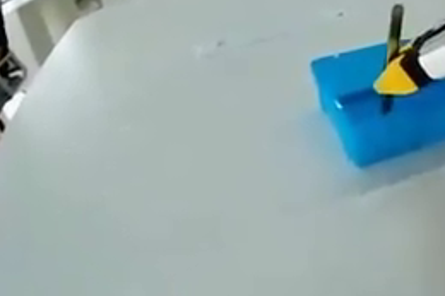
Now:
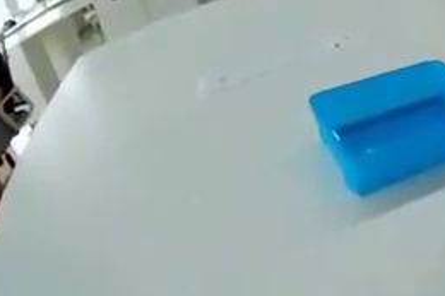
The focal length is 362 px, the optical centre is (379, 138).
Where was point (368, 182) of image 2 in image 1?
[369, 153]
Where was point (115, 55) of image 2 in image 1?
[112, 20]
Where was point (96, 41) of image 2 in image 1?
[93, 7]
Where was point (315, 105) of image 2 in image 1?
[316, 72]
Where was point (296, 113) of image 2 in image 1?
[296, 81]
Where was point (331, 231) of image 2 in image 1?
[327, 202]
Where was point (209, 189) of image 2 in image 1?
[201, 154]
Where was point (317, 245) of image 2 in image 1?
[312, 216]
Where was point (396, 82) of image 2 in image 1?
hidden
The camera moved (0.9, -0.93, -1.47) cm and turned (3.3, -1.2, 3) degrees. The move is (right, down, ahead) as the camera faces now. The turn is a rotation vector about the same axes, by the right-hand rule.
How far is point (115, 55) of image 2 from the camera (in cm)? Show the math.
Match in image 1: (112, 20)
Lens distortion: too large to triangulate
Depth ≈ 72.9 cm
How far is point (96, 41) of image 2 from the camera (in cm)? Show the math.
Match in image 1: (93, 7)
Lens distortion: too large to triangulate
Depth ≈ 243.2 cm
